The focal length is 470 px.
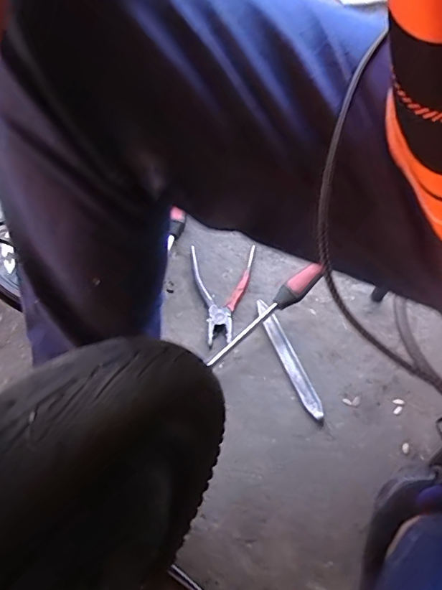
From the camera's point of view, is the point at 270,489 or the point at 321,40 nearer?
the point at 321,40

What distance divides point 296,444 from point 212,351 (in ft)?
0.537

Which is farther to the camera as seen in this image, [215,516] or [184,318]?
[184,318]

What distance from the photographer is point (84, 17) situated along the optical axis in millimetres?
254

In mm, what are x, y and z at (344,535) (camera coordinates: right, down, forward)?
(133, 258, 507)

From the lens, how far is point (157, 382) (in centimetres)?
30.1

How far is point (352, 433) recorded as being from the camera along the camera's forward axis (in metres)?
0.569

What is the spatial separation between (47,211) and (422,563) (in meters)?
0.371

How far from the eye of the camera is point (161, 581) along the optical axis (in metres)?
0.482

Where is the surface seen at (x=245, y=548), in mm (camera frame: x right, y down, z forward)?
(26, 271, 507)

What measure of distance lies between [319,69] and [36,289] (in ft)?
0.834

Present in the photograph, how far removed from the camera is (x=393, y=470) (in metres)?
0.542

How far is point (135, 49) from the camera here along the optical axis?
268mm

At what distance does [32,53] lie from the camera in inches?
9.89

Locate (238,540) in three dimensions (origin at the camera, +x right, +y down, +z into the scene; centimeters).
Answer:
(1.9, 26.5, 51.1)

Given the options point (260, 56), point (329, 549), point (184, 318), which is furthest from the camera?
point (184, 318)

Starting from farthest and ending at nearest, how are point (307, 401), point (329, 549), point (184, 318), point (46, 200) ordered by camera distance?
point (184, 318)
point (307, 401)
point (329, 549)
point (46, 200)

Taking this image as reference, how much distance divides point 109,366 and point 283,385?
373 mm

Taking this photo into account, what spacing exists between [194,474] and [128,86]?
33.0 centimetres

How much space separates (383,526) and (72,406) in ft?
1.118

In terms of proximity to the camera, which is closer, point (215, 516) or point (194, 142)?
point (194, 142)

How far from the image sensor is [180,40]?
259 mm

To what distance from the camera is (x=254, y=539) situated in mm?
511
